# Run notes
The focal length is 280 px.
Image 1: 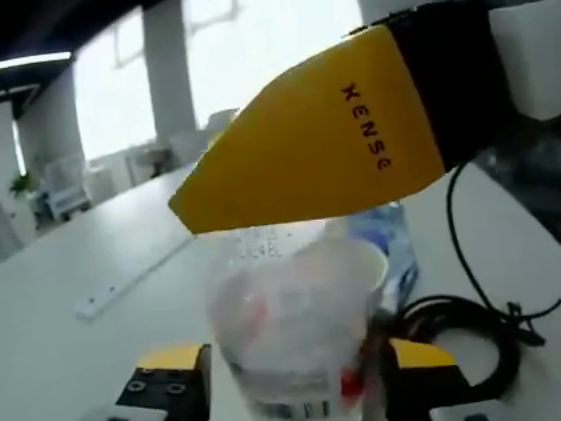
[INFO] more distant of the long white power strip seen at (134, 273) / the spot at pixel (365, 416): The long white power strip seen at (134, 273)
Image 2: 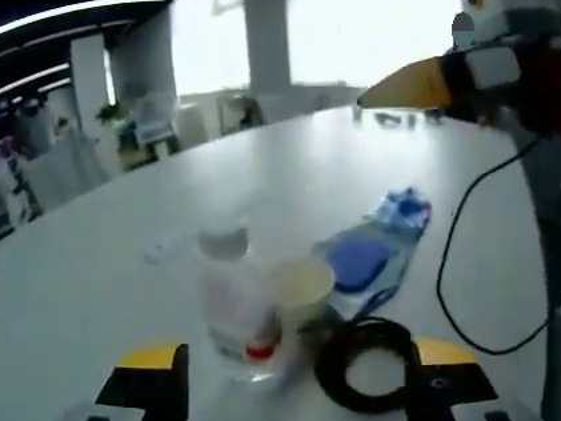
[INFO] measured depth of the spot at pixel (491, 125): 136.4 cm
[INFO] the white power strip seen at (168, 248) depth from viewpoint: 47.5 cm
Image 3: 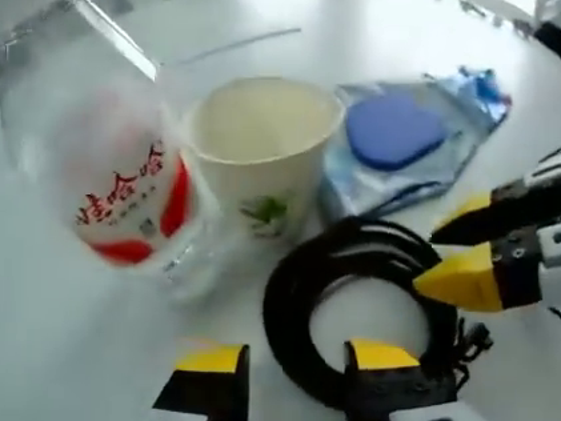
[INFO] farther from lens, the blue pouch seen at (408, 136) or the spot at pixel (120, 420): The blue pouch seen at (408, 136)
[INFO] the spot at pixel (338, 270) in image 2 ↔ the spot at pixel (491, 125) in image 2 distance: 171.0 cm
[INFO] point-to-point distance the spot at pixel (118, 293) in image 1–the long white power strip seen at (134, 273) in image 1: 5.1 cm
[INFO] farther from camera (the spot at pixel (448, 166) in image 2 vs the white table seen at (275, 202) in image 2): The spot at pixel (448, 166) in image 2
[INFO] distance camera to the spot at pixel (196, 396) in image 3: 7.1 cm
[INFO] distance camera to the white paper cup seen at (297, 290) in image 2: 25.7 cm
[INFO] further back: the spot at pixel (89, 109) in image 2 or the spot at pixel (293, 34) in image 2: The spot at pixel (89, 109) in image 2
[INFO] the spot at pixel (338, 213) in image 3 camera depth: 17.3 cm
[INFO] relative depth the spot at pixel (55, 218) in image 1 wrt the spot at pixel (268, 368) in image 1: 202.5 cm
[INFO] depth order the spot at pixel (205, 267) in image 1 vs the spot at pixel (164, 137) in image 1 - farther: The spot at pixel (164, 137) in image 1
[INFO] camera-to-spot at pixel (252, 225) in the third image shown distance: 14.8 cm
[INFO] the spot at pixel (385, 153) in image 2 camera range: 85.4 cm
